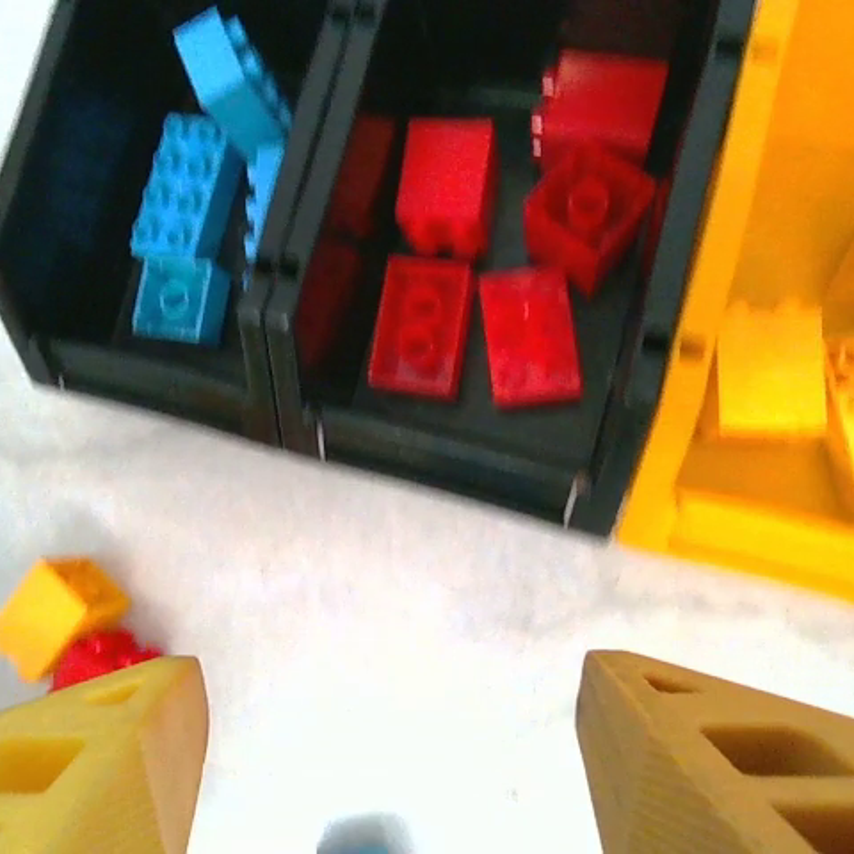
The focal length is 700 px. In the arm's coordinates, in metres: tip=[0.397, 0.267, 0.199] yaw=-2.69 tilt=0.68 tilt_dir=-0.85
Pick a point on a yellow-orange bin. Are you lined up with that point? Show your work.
Yellow-orange bin: at (780, 536)
Spot straight below the gripper: (491, 609)
Gap right in the picture: about 0.091 m
Gap up in the picture: about 0.024 m
Picture right, in the arm's axes = (cos(yaw), sin(yaw)) = (cos(-2.69), sin(-2.69)) = (-0.900, -0.436)
Picture up, in the arm's axes = (-sin(yaw), cos(yaw)) = (0.436, -0.900)
Move = gap right * picture right + gap up * picture up = 0.091 * (-0.900, -0.436) + 0.024 * (0.436, -0.900) = (-0.071, -0.061) m
Goal = tip + move = (0.397, 0.267) + (-0.071, -0.061) = (0.326, 0.206) m
Length of the move = sqrt((-0.071)^2 + (-0.061)^2) = 0.094 m
Lined up (within 0.02 m)? 0.094 >= 0.02, so no
